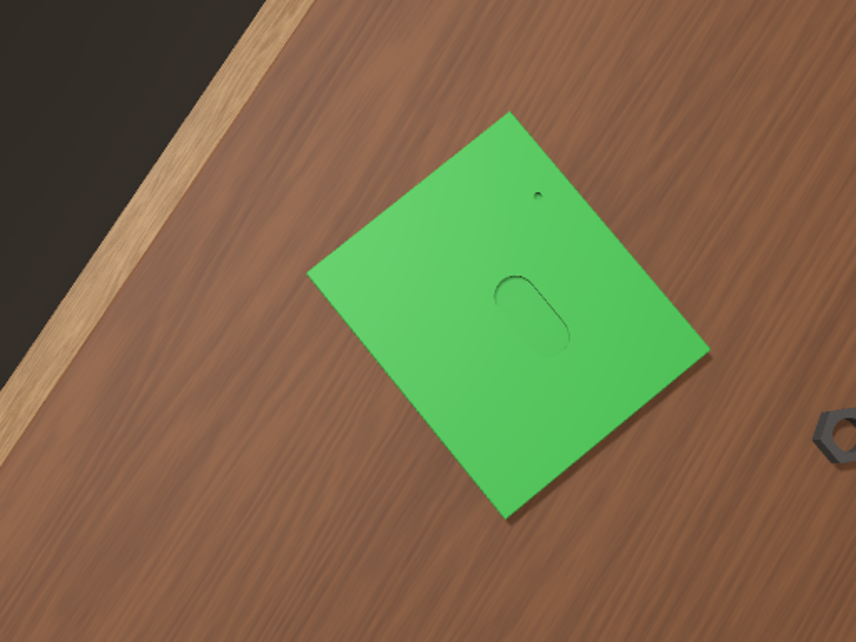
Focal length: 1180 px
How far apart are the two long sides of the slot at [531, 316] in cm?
2cm
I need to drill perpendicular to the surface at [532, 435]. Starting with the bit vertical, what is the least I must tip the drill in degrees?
0 deg
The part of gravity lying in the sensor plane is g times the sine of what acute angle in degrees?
7 deg
